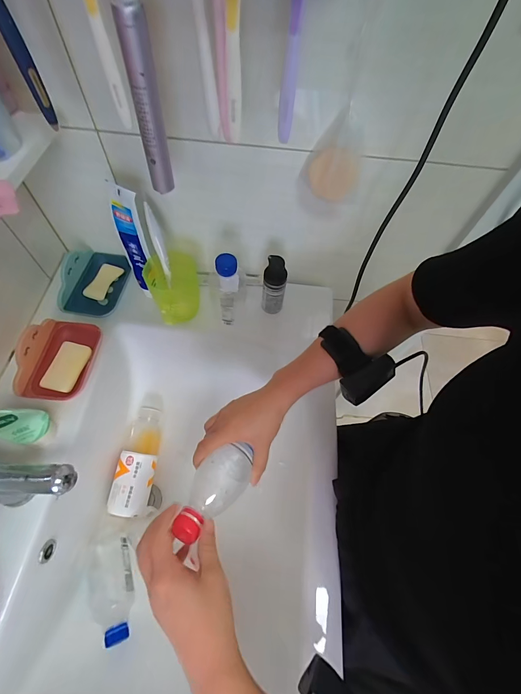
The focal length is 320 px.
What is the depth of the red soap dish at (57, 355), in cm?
48.5
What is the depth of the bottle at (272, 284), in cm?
53.9
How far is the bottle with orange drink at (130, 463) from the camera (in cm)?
58.2
